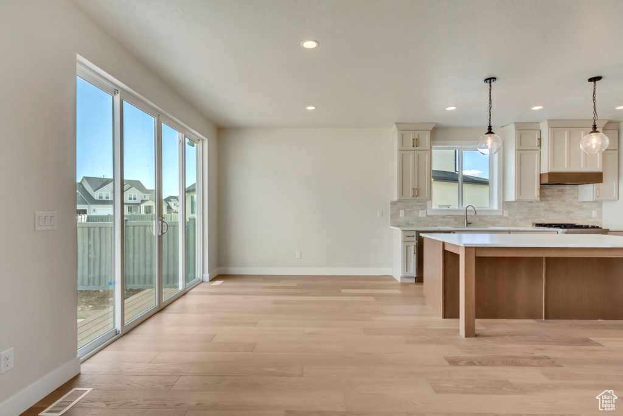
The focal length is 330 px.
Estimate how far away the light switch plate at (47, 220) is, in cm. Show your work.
Edges: (34, 221), (57, 221)
Actual size ≈ 13.1 cm
Size in pixels = 57 - 34 = 23 px
Depth = focal length * actual size / size in pixels = 330 * 13.1 / 23 = 188.0 cm
